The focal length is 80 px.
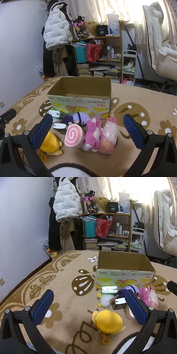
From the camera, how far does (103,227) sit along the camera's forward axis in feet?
3.321

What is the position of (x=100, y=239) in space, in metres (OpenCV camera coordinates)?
(0.189, -0.407, 1.262)

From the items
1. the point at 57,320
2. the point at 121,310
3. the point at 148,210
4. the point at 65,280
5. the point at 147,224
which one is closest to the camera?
the point at 57,320

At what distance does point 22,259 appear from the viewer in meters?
0.925

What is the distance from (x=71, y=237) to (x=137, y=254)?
44.02 inches

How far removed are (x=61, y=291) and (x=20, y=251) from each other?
1014mm

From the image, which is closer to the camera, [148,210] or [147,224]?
[148,210]

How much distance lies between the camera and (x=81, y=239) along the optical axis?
1.354 metres

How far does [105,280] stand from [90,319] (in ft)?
0.521

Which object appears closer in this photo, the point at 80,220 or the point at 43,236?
the point at 43,236

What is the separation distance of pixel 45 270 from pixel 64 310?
33.7 cm

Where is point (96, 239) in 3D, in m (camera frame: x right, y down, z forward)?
(0.116, -0.374, 1.190)

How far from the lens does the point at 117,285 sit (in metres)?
0.323

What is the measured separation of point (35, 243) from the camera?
105.5cm

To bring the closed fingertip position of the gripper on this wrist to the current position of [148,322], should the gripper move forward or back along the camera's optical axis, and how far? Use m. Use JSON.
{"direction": "back", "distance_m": 0.087}

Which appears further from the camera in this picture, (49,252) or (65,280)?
(49,252)

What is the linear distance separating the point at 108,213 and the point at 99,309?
1.110 m

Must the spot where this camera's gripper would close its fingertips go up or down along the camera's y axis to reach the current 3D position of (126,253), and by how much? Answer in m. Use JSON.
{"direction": "up", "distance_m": 0.093}

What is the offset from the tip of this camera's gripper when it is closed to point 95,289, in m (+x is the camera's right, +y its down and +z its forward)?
(0.029, 0.069, 0.228)

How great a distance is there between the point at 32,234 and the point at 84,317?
126.1 cm

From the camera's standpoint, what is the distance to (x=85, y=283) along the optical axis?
38.5cm

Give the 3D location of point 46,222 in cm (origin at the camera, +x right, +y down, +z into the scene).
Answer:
(-68.8, -70.0, 113.2)

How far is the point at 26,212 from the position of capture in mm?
767

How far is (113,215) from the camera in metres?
0.978

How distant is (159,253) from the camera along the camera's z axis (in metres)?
1.128

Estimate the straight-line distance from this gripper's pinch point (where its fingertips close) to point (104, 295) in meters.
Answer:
0.168

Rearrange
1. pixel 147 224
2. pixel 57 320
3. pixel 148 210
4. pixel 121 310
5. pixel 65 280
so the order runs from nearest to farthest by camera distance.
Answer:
pixel 57 320, pixel 121 310, pixel 65 280, pixel 148 210, pixel 147 224
